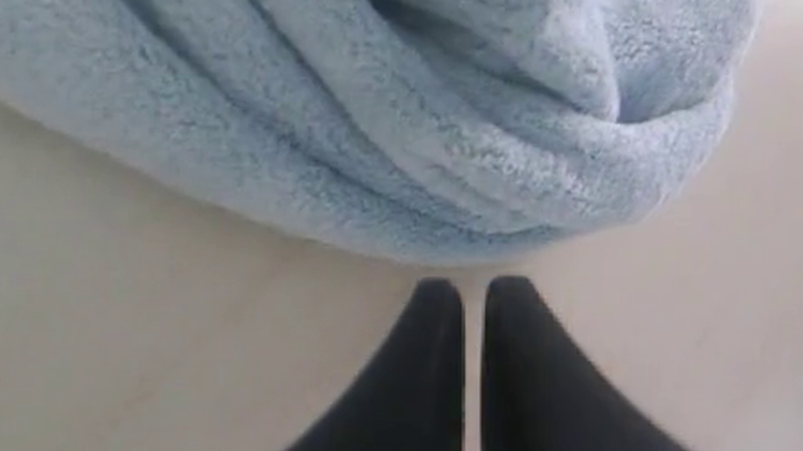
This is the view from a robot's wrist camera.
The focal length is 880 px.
Quick one: lateral offset from the jaws to the towel at (394, 8)? No need to be exact. Spell it out. Left by two centimetres.
Which way, up or down in the wrist camera picture, should the jaws move so they point straight at the towel at (394, 8)? Up.
Determine if the end effector, advanced 22 centimetres along its pointing direction, would still be short of the towel at (394, 8). Write 1 for yes and 0 for no. 0
